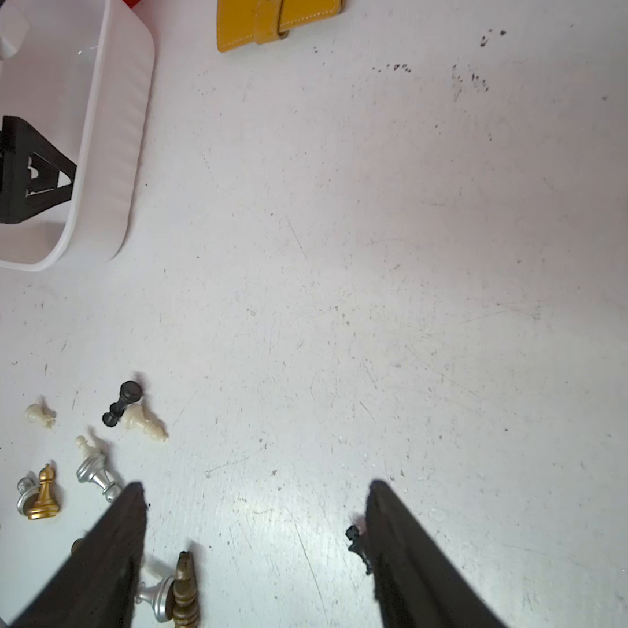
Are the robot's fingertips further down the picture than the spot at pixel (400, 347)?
yes
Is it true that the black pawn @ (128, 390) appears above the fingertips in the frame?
yes
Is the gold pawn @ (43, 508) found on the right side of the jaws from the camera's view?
no
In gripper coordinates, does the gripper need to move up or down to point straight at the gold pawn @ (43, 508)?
down
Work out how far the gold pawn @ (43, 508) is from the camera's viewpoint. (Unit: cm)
roughly 35.0cm
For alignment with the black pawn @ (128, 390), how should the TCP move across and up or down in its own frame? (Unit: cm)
left by 10.8cm and down by 12.9cm
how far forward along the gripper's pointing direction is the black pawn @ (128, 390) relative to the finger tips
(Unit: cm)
roughly 18.3cm
